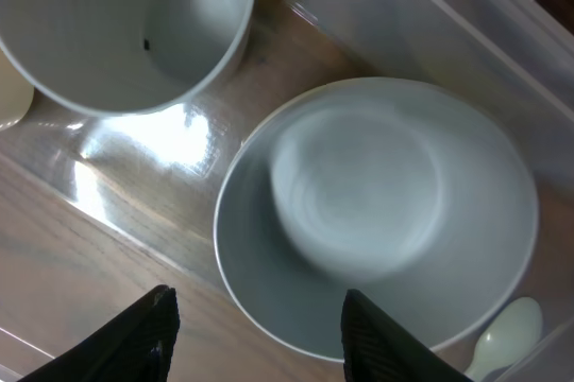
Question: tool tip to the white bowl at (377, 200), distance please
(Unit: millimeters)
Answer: It measures 128 mm.

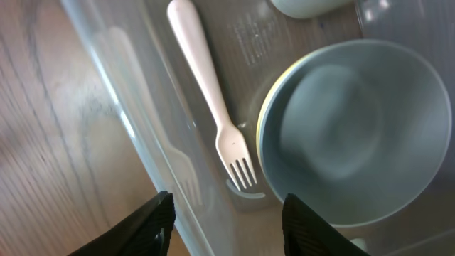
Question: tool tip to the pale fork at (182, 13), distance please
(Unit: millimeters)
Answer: It measures 153 mm.

